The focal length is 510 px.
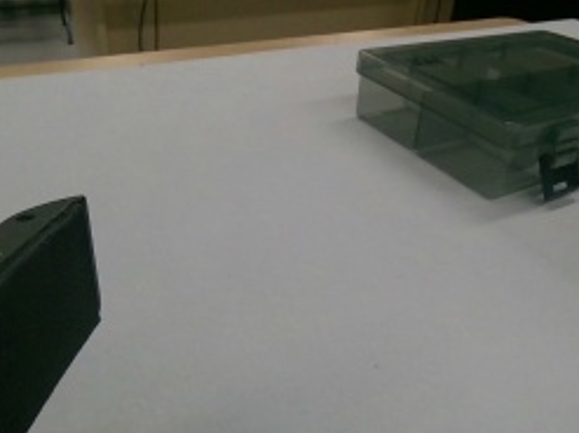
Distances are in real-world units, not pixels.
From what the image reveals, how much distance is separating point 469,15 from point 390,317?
1.613 meters

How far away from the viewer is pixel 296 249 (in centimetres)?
23.1

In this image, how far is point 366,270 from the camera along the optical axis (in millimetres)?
223

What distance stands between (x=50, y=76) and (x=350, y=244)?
0.952ft

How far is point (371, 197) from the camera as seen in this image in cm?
27.3

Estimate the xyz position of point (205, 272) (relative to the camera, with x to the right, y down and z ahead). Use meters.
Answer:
(-0.035, 0.023, 0.214)

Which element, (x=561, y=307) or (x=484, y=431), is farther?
(x=561, y=307)

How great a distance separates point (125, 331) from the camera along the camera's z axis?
0.604 feet

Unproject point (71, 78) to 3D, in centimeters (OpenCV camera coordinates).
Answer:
(-16.9, -10.7, 39.2)

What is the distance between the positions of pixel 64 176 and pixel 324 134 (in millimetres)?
161

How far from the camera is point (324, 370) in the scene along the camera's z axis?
17.5 centimetres

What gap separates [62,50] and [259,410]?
9.548ft

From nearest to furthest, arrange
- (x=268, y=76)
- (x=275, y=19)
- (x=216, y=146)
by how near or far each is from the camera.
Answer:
(x=216, y=146) < (x=268, y=76) < (x=275, y=19)

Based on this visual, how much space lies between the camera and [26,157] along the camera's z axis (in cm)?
28.4

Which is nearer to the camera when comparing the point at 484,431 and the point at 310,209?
the point at 484,431

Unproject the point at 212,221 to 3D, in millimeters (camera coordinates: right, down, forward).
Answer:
(-37, 2, 246)

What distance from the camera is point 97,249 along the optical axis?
220mm

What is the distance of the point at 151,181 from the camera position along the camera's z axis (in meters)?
0.272

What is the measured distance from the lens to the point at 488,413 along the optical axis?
0.165 meters

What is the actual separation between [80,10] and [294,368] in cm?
186.1

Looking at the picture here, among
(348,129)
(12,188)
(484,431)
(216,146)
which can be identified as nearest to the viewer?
(484,431)

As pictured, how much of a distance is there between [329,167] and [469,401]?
162 millimetres

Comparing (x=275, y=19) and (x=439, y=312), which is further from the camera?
(x=275, y=19)
